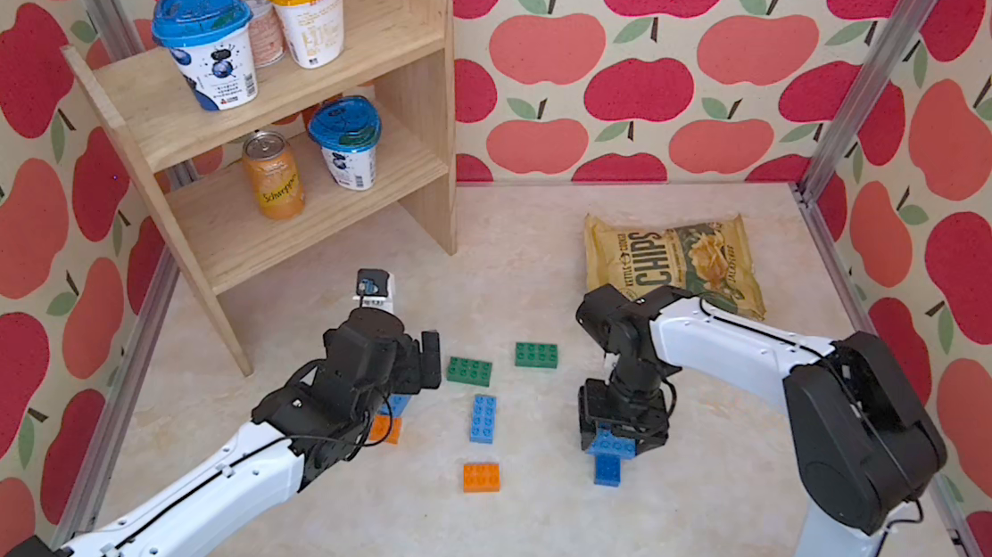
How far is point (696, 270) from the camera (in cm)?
101.8
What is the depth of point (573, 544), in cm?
83.4
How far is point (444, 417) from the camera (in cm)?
94.7
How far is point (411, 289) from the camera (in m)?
1.090
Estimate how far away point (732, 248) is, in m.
1.072
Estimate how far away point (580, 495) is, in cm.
87.4
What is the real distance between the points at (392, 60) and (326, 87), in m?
0.090
